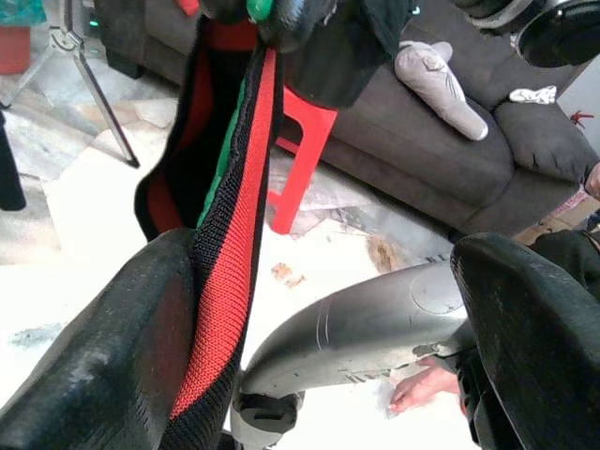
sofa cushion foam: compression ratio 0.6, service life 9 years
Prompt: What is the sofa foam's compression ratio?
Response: 0.6

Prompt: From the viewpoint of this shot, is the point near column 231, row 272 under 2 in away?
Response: Nope

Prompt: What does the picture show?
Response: A robot's black gripper fingers are holding a red, black and green fabric item in a room with a dark grey sofa and a red plastic stool.

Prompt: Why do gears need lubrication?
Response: Lubrication reduces friction and wear between the gear teeth.

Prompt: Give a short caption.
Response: Robot gripper holding striped fabric near a sofa

